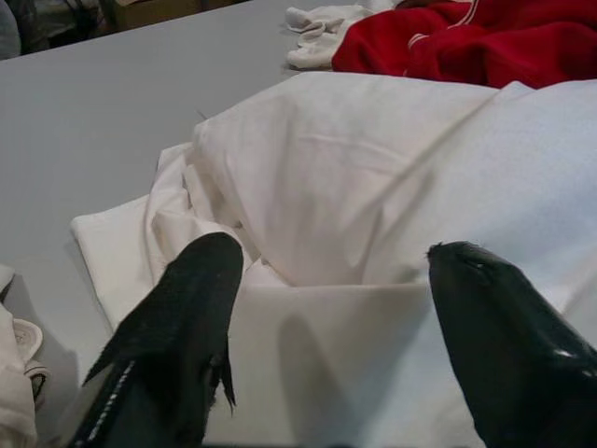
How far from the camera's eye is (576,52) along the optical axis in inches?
9.61

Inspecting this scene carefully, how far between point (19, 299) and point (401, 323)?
0.876 ft

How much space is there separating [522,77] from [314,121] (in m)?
0.139

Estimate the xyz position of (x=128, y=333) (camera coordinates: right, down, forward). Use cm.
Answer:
(-2.8, 1.8, 6.1)

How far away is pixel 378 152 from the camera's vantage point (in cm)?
18.3

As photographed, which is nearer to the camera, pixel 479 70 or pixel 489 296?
pixel 489 296

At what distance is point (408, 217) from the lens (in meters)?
0.138

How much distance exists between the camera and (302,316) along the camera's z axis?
0.154 meters

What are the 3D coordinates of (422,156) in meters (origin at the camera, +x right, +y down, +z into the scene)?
(0.053, -0.030, 0.165)

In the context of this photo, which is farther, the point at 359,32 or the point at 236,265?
the point at 359,32

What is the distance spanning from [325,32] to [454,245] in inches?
19.46

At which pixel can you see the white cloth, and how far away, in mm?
(345,187), 185 mm

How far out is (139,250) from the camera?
0.892ft

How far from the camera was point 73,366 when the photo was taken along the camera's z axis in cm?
22.8

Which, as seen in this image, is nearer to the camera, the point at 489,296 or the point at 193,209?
the point at 489,296

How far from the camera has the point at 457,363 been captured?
0.085 metres

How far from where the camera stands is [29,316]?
24.9 cm

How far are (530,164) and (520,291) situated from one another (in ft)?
0.259
